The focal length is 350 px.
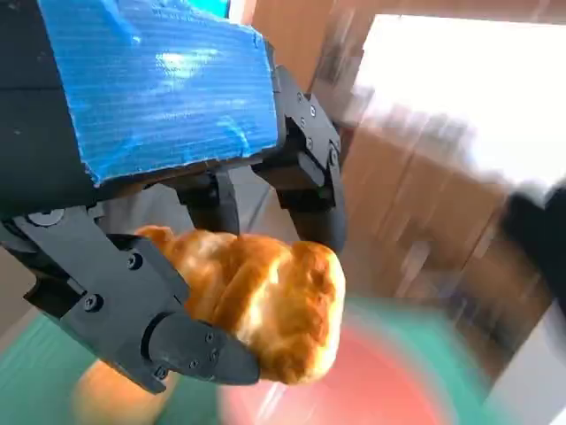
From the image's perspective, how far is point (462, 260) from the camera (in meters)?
1.800

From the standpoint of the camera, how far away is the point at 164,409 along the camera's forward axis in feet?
1.068

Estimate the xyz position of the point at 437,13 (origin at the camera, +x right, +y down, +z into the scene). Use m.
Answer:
(0.957, -1.236, 2.113)

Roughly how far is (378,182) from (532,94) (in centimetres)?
91.5

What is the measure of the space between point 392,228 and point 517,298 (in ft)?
2.636

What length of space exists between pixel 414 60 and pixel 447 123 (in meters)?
0.513

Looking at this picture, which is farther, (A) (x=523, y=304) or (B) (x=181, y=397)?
(A) (x=523, y=304)

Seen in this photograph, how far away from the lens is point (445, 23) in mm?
2136

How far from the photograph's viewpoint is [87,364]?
0.341m

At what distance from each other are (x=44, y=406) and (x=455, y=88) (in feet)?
7.947

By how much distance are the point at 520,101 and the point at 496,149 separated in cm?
26.7

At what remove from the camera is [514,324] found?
1.566m

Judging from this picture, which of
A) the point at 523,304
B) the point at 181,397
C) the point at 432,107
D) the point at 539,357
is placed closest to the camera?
the point at 181,397

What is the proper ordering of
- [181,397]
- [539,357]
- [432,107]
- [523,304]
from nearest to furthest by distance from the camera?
[181,397] → [539,357] → [523,304] → [432,107]

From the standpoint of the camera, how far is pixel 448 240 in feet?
6.170

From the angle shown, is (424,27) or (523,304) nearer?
(523,304)

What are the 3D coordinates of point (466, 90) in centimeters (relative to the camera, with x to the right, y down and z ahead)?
(111.3, -74.7, 207.3)

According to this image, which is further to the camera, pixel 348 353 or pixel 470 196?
pixel 470 196

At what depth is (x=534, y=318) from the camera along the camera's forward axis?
1.507 meters

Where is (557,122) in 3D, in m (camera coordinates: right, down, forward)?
(1.356, -0.453, 1.688)

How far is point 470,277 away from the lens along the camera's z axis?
1755 mm

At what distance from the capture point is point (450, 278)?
6.057 feet

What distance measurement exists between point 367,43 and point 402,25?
29.8cm
